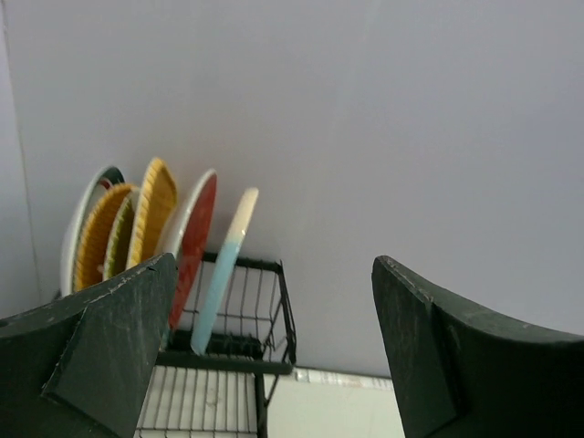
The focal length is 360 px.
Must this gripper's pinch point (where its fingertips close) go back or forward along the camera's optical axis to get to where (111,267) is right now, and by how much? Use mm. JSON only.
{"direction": "forward", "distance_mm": 188}

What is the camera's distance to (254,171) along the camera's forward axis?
49.4 centimetres

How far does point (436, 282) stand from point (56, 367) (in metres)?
0.62

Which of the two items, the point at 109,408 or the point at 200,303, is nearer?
the point at 109,408

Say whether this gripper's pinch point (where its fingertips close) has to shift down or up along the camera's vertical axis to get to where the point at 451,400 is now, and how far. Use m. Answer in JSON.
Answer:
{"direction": "down", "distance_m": 0.022}

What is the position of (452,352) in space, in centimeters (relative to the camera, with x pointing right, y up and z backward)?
(3.6, -2.8, -7.7)

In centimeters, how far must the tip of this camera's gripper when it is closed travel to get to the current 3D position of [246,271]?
43.3

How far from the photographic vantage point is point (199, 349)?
0.37m

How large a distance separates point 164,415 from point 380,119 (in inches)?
21.12

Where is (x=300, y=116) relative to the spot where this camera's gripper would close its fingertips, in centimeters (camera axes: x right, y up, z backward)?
(2.5, 15.3, -30.9)

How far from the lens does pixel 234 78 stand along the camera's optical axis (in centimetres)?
43.0

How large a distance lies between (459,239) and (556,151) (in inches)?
6.93

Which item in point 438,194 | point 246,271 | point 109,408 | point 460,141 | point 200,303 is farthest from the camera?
point 200,303

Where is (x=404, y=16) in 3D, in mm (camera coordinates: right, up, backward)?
(136, 234, -404)

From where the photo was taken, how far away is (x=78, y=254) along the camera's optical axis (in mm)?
344

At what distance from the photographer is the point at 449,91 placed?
0.45m

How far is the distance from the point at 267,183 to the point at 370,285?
255 mm

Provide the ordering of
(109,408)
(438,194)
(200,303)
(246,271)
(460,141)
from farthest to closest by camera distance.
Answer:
(200,303), (246,271), (438,194), (460,141), (109,408)

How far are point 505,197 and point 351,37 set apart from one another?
326 mm

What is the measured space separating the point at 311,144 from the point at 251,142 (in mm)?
80

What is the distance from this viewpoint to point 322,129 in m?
0.47

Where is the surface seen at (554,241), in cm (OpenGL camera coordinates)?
(43.1, -3.0, -56.7)

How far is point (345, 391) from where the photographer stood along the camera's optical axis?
2.191ft

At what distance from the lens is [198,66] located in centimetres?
42.0

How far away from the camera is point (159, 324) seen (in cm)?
13.2

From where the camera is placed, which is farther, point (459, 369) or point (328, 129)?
point (328, 129)

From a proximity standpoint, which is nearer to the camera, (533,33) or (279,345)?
(533,33)
